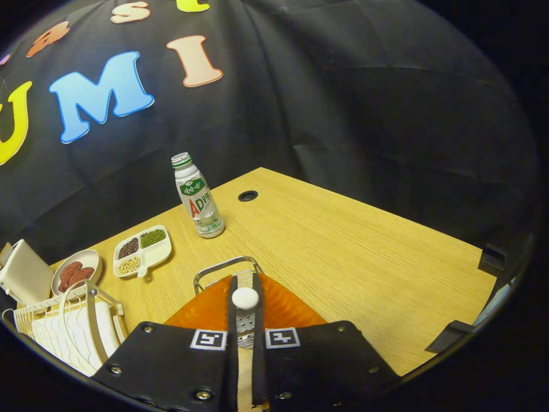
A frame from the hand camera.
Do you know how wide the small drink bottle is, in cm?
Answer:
5.9 centimeters
